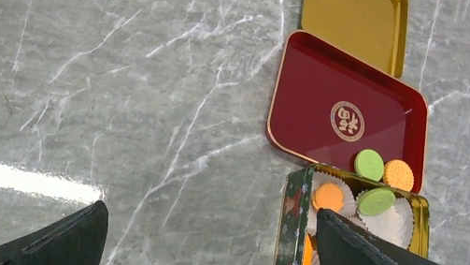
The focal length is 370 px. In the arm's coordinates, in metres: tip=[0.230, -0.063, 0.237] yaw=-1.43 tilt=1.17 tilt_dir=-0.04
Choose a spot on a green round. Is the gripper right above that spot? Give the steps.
Green round: pixel (368, 161)
Where the gripper would land: (127, 243)
Offset right in the image ≈ 0.293 m
Offset up in the image ≈ 0.113 m
Image right, in the arm's axes = (cos(yaw), sin(yaw)) = (cos(-1.43), sin(-1.43)) = (0.140, -0.990)
Image up, in the arm's axes = (-sin(yaw), cos(yaw)) = (0.990, 0.140)
Move = offset right × image right + offset up × image up = 0.293 × (0.140, -0.990) + 0.113 × (0.990, 0.140) = (0.153, -0.274) m
Target = tip + move = (0.230, -0.063) + (0.153, -0.274) = (0.383, -0.337) m
Length of the move = √(0.153² + (-0.274)²) = 0.314 m
Lined up (within 0.02 m)? 0.314 ≥ 0.02, so no
